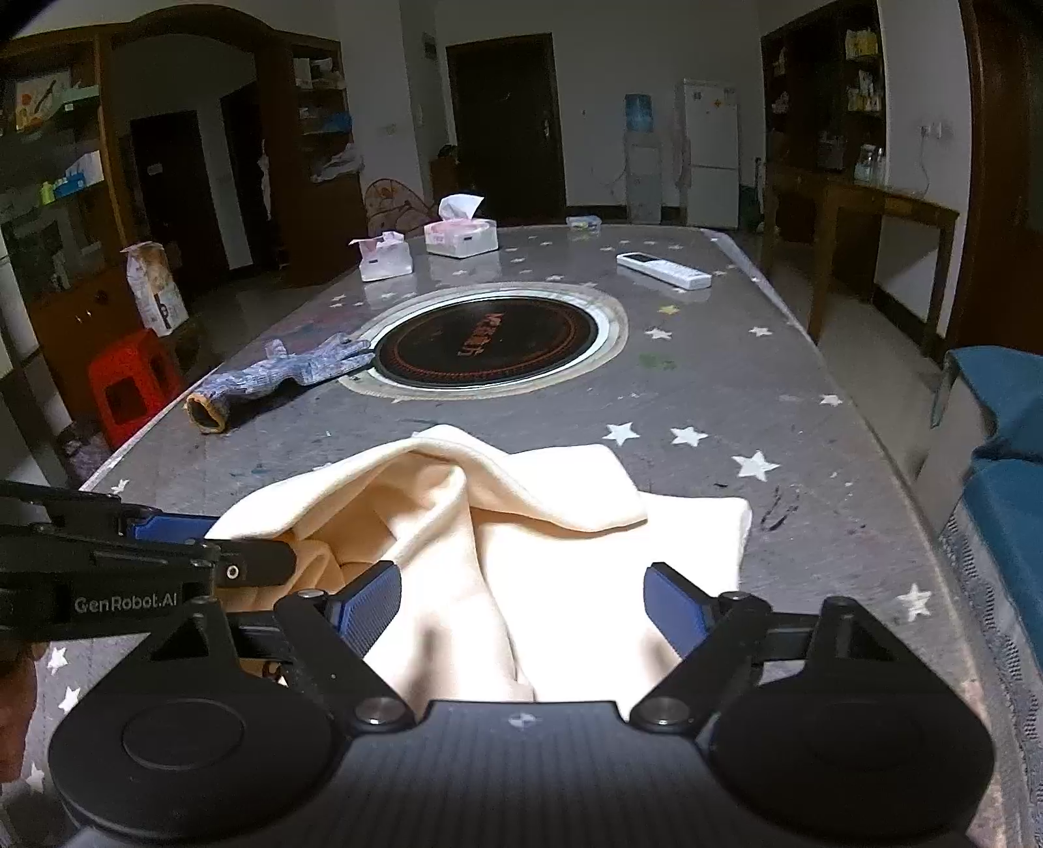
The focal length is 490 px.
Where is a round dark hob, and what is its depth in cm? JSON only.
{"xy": [490, 340], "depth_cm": 49.0}
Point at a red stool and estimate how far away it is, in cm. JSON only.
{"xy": [135, 378], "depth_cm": 142.9}
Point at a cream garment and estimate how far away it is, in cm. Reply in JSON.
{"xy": [523, 558], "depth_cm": 23.7}
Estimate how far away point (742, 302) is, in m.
0.527
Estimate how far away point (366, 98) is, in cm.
319.1
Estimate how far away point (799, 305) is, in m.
2.273
